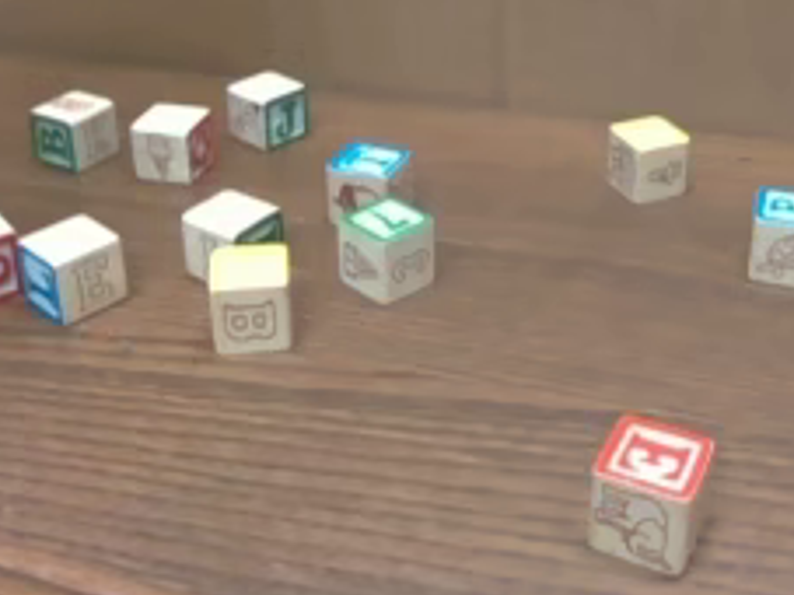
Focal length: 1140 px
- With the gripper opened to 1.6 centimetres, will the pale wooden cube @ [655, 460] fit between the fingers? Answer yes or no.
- no
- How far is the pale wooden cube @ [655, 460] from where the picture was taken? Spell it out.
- thirty-four centimetres
